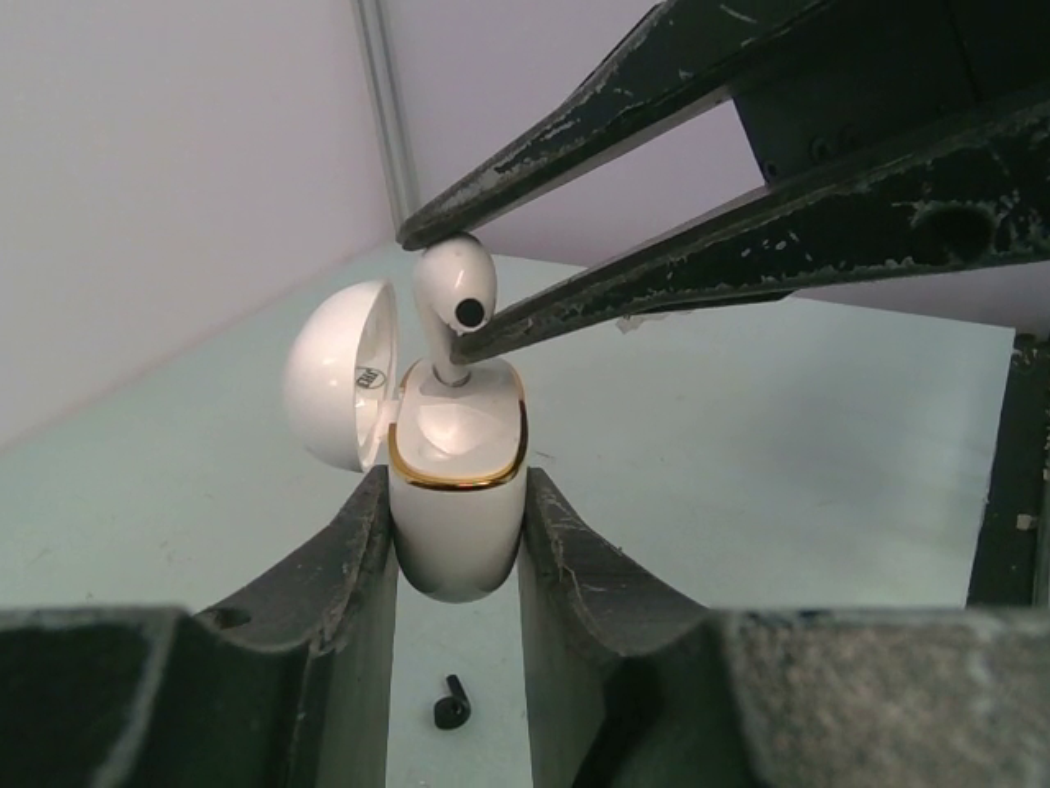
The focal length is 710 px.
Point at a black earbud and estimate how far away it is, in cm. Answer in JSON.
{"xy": [450, 711], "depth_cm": 34.6}
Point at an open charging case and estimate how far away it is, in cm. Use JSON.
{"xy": [453, 494], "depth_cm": 10.4}
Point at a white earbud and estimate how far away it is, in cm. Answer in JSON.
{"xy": [450, 296], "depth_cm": 12.1}
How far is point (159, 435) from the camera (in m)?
0.612
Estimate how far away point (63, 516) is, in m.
0.529
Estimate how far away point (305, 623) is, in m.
0.071
